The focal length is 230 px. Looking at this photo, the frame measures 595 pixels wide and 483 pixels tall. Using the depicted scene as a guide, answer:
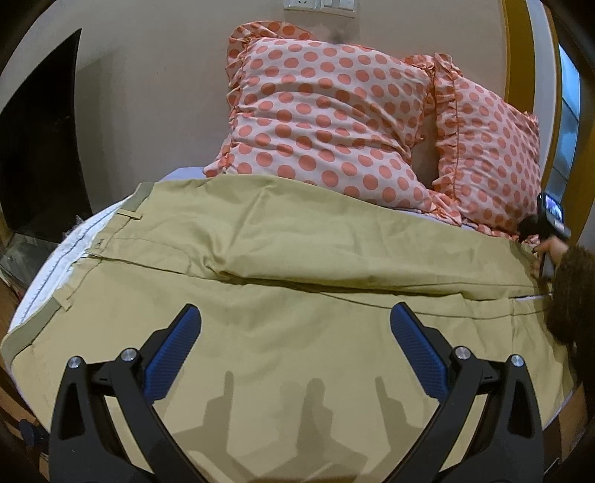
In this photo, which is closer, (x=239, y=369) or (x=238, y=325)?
(x=239, y=369)

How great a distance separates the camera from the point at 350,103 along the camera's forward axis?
0.386m

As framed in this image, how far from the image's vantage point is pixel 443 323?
0.621 ft

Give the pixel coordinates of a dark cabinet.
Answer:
(41, 141)

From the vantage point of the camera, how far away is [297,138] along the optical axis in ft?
1.225

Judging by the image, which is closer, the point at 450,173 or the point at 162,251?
the point at 162,251

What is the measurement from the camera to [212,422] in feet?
0.353

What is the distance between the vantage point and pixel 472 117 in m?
0.355

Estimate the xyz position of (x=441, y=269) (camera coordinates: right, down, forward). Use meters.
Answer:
(0.190, 0.035, 0.255)

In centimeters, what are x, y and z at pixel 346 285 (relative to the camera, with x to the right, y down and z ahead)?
(4.9, 4.2, 21.9)

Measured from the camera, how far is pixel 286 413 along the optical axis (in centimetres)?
12.6

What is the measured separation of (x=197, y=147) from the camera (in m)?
0.537

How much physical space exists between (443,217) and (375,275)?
0.310 meters

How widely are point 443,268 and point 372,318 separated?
0.142m

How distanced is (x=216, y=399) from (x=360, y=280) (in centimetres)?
16.7

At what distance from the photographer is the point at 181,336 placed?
84 mm

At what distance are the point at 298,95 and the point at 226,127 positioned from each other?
0.741ft

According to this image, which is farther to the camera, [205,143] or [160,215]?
[205,143]
